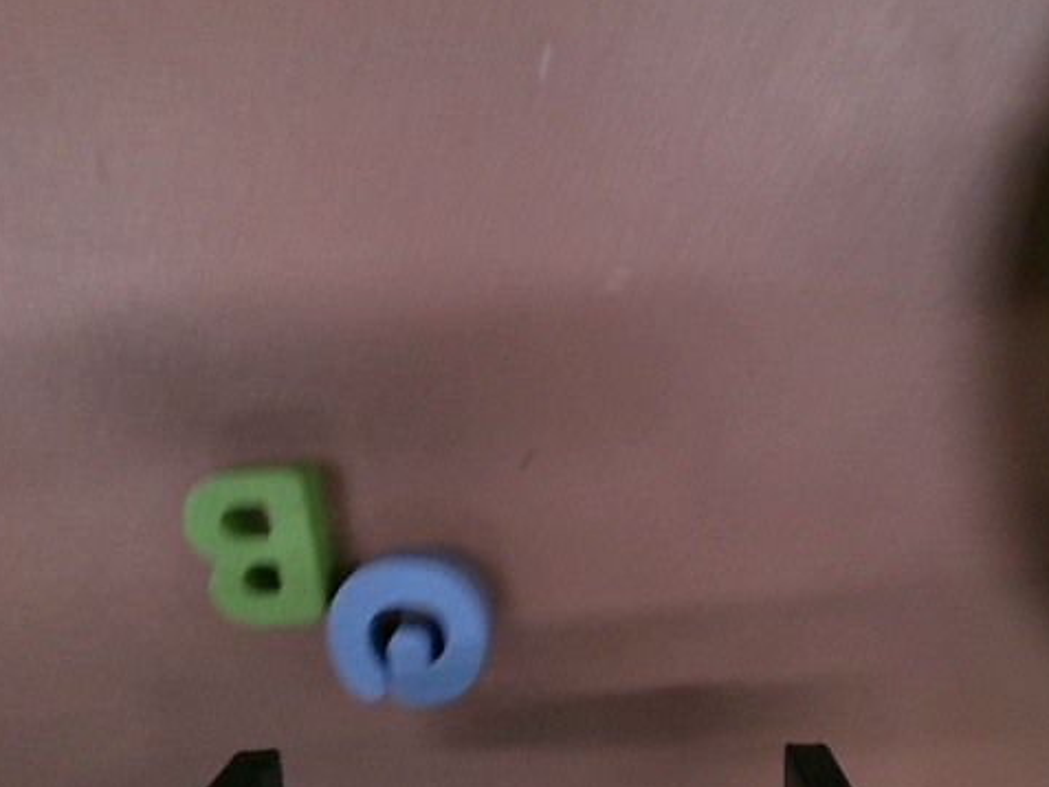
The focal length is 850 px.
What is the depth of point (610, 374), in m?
0.160
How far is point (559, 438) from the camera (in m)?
0.163
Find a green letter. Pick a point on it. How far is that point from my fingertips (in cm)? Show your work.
Where the fingertips would meet: at (533, 761), depth ≈ 16.4 cm
Green letter: at (256, 519), depth ≈ 16.7 cm
Ahead = object depth − fingertip depth = 16.7 − 16.4 = 0.3 cm
Right of the fingertips ≈ -5.5 cm
Down from the fingertips ≈ -4.6 cm
Distance = √(ahead² + right² + down²) = √(0.3² + (-5.5)² + (-4.6)²) = 7.2 cm
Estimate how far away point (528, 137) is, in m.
0.150
